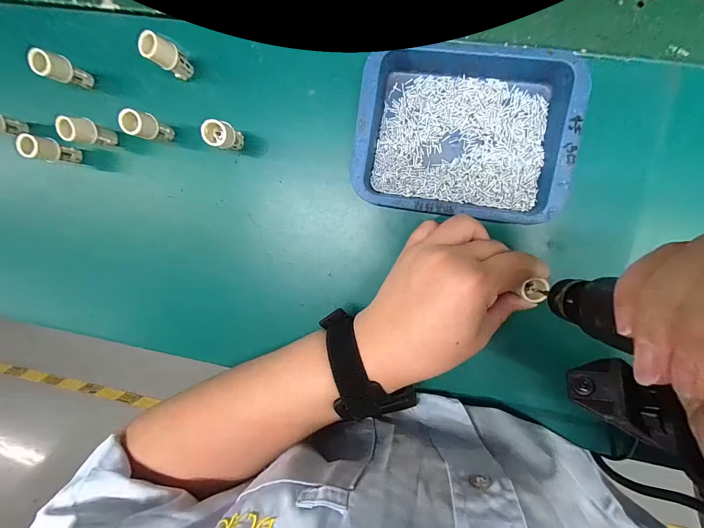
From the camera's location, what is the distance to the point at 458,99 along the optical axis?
24.0cm

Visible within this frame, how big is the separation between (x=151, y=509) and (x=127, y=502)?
0.050ft

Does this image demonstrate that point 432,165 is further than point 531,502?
Yes

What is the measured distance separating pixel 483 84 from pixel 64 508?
0.401 meters

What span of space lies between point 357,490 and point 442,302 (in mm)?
111

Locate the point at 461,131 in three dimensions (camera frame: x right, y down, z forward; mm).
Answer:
(87, -105, 244)

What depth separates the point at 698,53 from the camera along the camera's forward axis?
221 millimetres

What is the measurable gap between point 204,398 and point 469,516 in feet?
0.603

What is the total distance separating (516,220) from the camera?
0.230 meters

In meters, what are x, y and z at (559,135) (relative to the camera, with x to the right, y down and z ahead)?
(0.149, -0.092, 0.221)

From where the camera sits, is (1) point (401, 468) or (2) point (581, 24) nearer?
(1) point (401, 468)

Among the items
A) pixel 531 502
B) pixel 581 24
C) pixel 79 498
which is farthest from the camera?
pixel 581 24

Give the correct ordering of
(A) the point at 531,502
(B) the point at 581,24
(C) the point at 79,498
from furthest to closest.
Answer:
(B) the point at 581,24 → (C) the point at 79,498 → (A) the point at 531,502

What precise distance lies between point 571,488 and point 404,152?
0.245 metres

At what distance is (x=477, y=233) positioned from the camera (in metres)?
0.222

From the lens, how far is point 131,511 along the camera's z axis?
18.1cm

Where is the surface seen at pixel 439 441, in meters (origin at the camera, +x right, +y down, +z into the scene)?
(0.063, 0.127, 0.221)

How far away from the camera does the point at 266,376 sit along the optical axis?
224 millimetres

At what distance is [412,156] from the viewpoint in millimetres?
252

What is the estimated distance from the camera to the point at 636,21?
224mm

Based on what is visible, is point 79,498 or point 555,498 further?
point 79,498

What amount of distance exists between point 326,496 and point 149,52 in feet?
1.053

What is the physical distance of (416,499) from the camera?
15.7 centimetres
